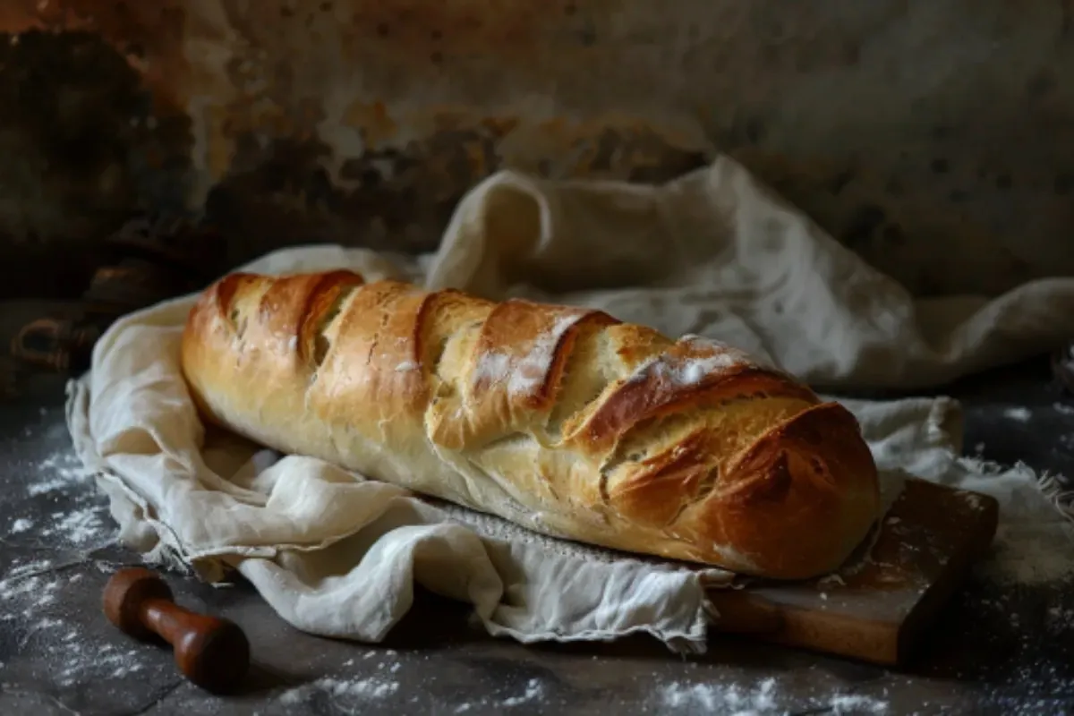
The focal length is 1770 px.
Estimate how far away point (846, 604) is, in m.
0.731
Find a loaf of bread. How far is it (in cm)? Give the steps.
Pixel: (537, 415)
Opposite edges: (188, 329), (875, 501)
Apparent size = sqrt((875 - 188)**2 + (501 - 329)**2) = 708 px
True size ~ 32.6 cm
Distance = focal length * true size / apparent size = 1770 * 32.6 / 708 = 81.5 cm
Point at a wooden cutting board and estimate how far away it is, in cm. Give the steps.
Pixel: (875, 582)
Opposite edges: (723, 629), (998, 517)
Apparent size = sqrt((998 - 723)**2 + (629 - 517)**2) = 297 px
True size ~ 12.5 cm
Distance = focal length * true size / apparent size = 1770 * 12.5 / 297 = 74.5 cm
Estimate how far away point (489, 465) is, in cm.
81.6
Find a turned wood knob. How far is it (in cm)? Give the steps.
Pixel: (178, 628)
Opposite edges: (108, 581), (243, 674)
Apparent size = sqrt((243 - 108)**2 + (674 - 581)**2) = 164 px
True size ~ 6.8 cm
Distance = focal length * true size / apparent size = 1770 * 6.8 / 164 = 73.4 cm
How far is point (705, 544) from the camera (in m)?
0.754
